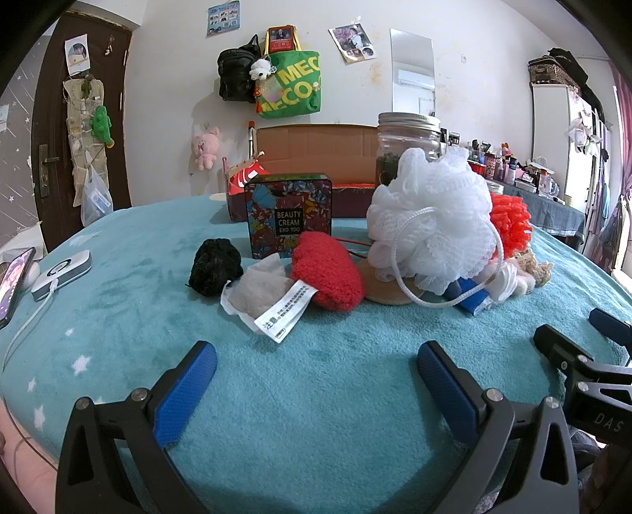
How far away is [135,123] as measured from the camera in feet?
3.342

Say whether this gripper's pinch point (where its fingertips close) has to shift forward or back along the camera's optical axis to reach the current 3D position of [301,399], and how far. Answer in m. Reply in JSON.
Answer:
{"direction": "back", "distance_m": 0.041}

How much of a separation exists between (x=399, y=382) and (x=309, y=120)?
1402 millimetres

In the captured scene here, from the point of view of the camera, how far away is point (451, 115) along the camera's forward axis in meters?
1.129

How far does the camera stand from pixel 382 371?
0.101m

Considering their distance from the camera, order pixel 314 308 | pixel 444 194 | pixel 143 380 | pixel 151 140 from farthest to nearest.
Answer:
1. pixel 151 140
2. pixel 314 308
3. pixel 444 194
4. pixel 143 380

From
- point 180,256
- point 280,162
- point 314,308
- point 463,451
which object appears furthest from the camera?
point 280,162

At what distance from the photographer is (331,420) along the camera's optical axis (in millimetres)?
81

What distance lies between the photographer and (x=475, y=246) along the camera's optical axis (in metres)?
0.103

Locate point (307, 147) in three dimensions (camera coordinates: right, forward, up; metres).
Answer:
(-0.018, 0.472, 0.273)

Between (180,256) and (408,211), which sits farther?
(180,256)

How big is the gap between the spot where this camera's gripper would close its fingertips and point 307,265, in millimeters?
40

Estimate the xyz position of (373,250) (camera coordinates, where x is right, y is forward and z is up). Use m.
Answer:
(0.033, 0.135, 0.013)

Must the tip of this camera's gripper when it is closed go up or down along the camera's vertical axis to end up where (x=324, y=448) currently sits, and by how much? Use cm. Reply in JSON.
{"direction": "down", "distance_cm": 2.7}

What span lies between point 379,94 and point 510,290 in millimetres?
1440

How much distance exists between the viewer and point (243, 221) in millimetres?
293

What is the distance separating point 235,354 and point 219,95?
150.4 centimetres

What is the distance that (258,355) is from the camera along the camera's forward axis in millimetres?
110

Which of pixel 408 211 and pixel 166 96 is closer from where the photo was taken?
pixel 408 211

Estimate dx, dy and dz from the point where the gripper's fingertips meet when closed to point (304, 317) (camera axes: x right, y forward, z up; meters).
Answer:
(-0.007, 0.005, 0.010)

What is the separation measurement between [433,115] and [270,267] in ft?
5.192

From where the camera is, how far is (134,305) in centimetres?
13.8

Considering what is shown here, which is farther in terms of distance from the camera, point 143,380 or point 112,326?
point 112,326

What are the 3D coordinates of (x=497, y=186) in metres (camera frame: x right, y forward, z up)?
(0.181, 0.181, 0.088)

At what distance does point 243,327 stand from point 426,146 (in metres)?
0.191

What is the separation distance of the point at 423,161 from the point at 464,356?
0.110 m

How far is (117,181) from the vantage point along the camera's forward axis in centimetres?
109.2
